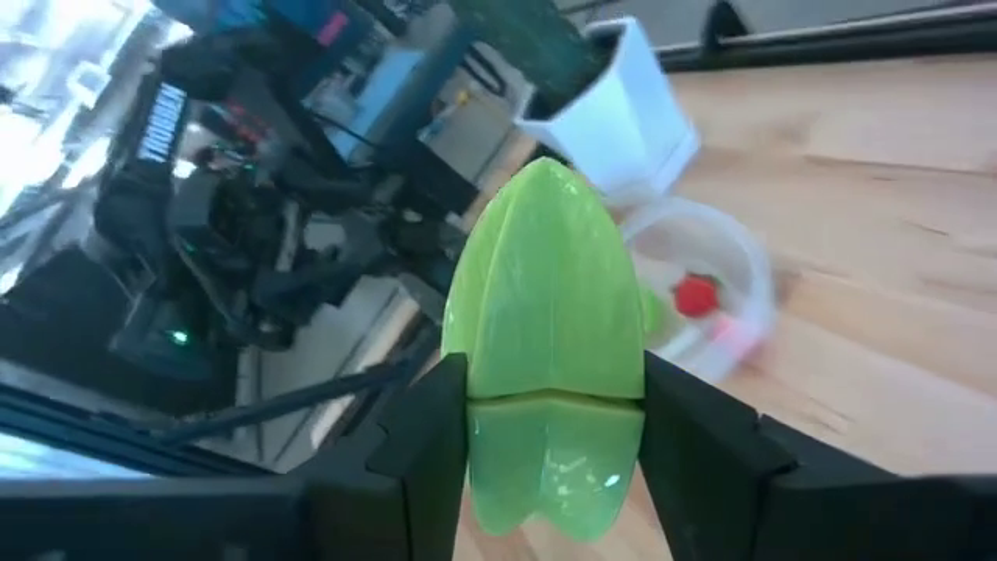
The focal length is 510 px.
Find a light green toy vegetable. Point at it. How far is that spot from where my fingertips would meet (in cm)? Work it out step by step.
Where the fingertips would meet: at (550, 369), depth ≈ 10.9 cm
Light green toy vegetable: at (547, 328), depth ≈ 9.2 cm
Ahead = object depth − fingertip depth = 9.2 − 10.9 = -1.7 cm
Right of the fingertips ≈ -0.2 cm
Down from the fingertips ≈ -1.0 cm
Distance = √(ahead² + right² + down²) = √((-1.7)² + (-0.2)² + (-1.0)²) = 2.0 cm
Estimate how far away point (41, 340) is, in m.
3.015
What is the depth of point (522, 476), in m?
0.095
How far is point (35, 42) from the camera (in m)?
3.331
